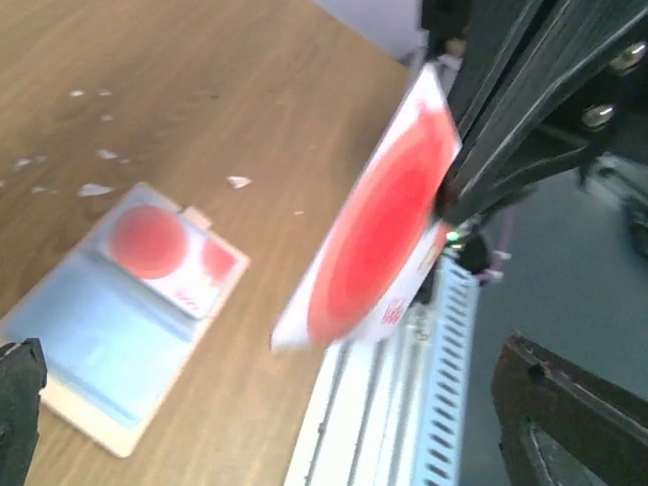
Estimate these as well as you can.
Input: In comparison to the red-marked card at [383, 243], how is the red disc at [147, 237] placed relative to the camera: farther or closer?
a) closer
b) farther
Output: b)
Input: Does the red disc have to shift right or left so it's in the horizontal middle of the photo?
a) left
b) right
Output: b)
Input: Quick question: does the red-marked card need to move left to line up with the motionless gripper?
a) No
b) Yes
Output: b)
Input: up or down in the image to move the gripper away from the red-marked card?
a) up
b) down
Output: b)
